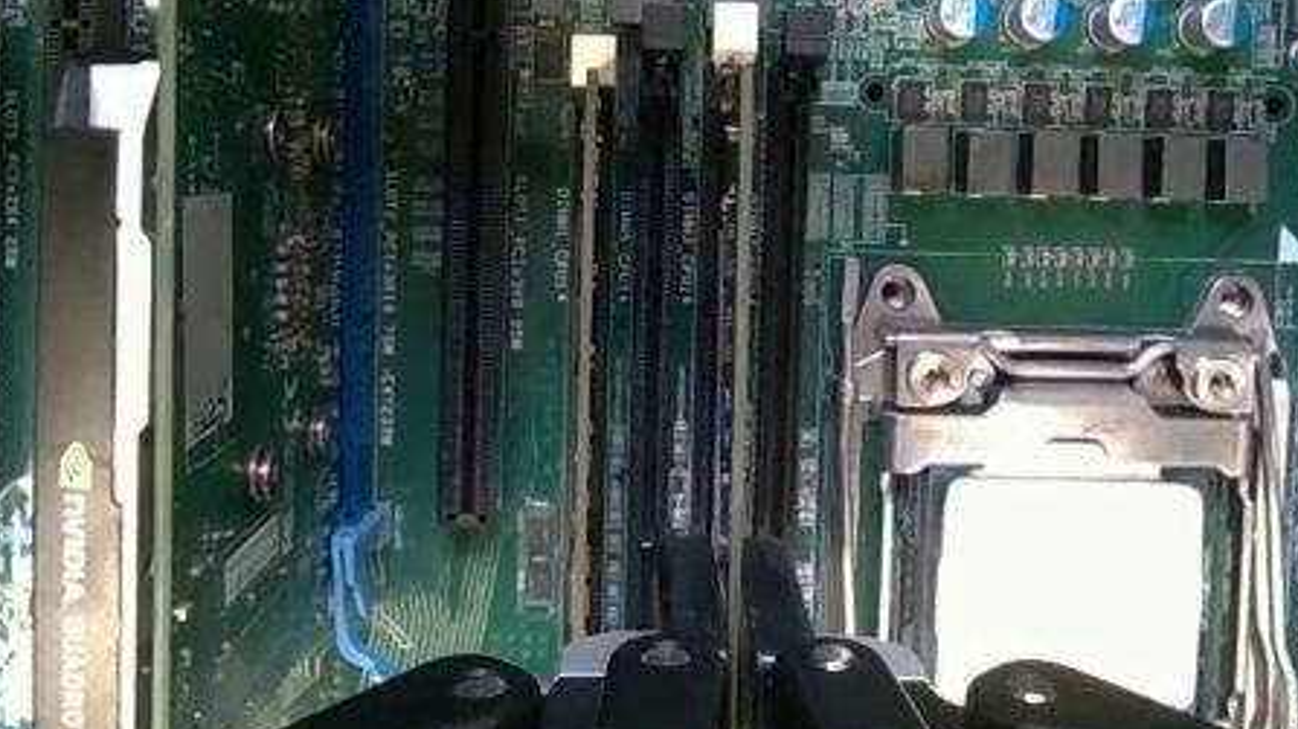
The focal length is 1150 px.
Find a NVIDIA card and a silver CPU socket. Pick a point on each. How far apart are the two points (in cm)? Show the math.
NVIDIA card: at (88, 471), depth ≈ 11.3 cm
Silver CPU socket: at (1067, 532), depth ≈ 18.0 cm
Difference across the image ≈ 12.5 cm
Depth difference = 18.0 - 11.3 = 6.7 cm
Distance = sqrt(difference across the image^2 + depth difference^2) = sqrt(12.5^2 + 6.7^2) = 14.2 cm
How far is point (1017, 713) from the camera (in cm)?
9.8
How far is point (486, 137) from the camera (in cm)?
18.0
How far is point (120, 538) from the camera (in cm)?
11.4
